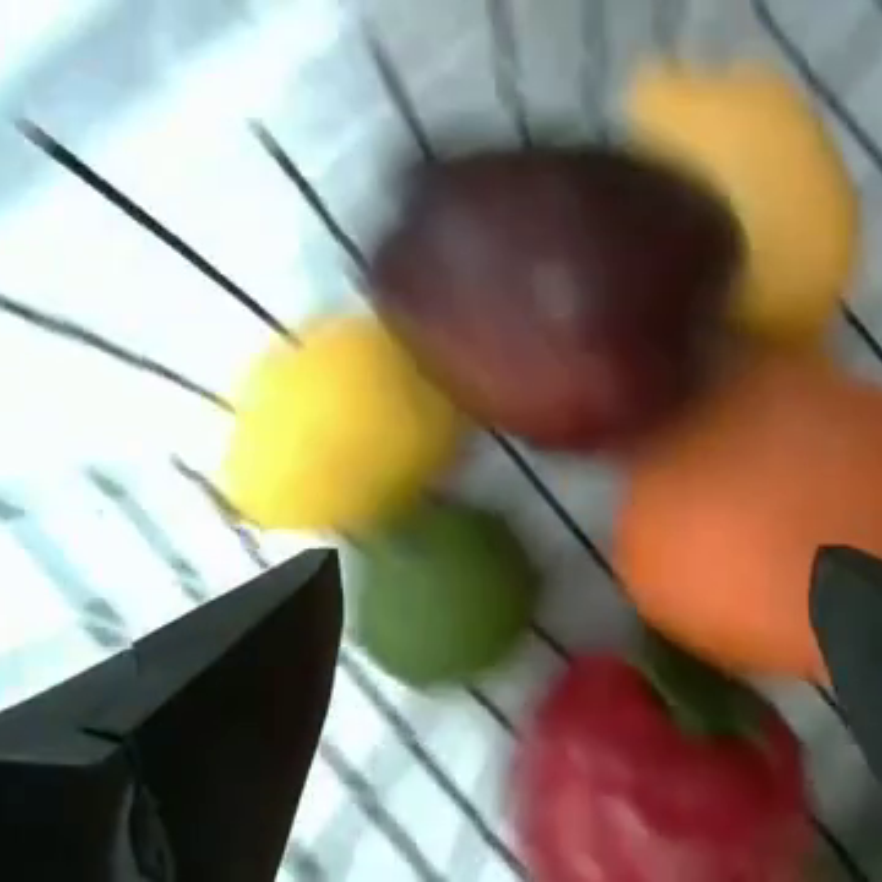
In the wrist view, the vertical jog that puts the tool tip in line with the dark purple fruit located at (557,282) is 33 millimeters up.
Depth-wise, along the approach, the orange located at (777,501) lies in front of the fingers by 67 millimeters.
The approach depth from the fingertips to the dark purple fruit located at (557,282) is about 59 millimeters.
